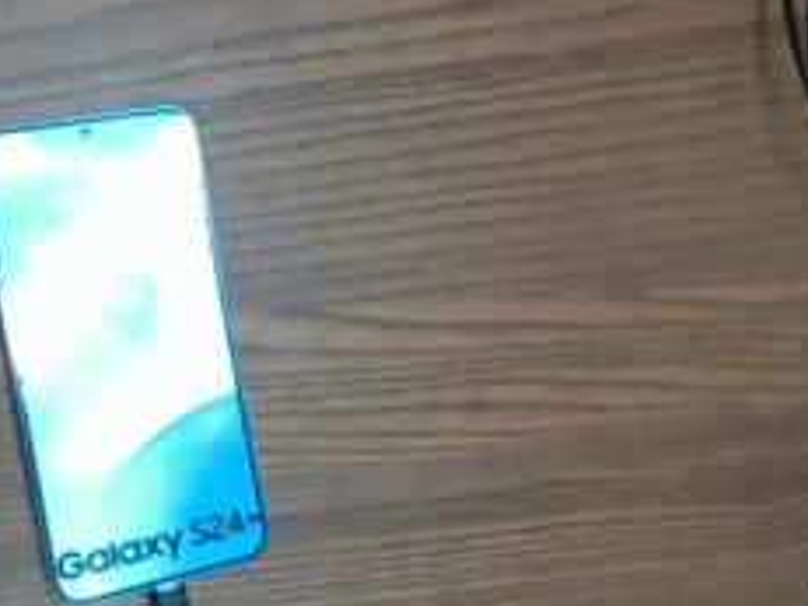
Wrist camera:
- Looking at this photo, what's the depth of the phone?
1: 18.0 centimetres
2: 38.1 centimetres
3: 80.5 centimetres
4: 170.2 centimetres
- 2
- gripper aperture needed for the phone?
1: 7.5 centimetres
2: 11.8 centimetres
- 1
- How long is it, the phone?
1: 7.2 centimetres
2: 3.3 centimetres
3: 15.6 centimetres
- 3
